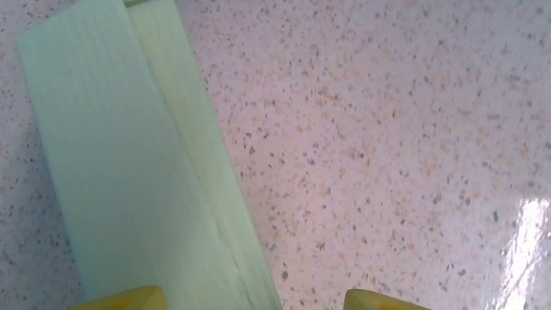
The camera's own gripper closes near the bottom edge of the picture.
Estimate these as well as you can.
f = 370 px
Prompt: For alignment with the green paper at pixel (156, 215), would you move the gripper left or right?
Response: left

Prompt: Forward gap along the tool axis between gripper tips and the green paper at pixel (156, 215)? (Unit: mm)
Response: 15

